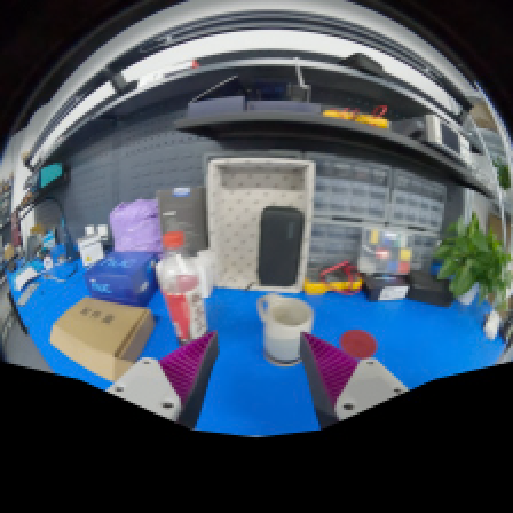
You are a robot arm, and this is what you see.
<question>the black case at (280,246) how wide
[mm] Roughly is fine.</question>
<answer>98</answer>
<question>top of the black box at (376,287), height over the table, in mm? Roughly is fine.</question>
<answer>55</answer>
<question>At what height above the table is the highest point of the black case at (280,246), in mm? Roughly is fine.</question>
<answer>222</answer>
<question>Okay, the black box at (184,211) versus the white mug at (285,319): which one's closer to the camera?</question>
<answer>white mug</answer>
